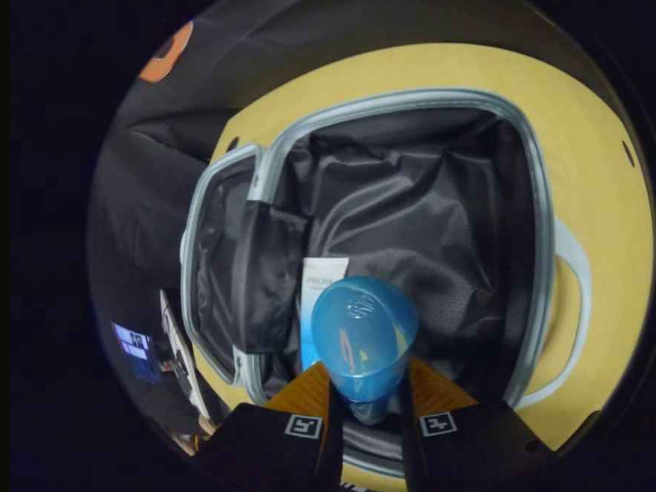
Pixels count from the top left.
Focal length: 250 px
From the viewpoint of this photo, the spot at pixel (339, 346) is 2.6in away.
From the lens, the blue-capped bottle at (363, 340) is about 2.5in away.
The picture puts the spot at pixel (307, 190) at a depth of 9.6in.
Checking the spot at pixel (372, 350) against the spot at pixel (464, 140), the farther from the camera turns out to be the spot at pixel (464, 140).
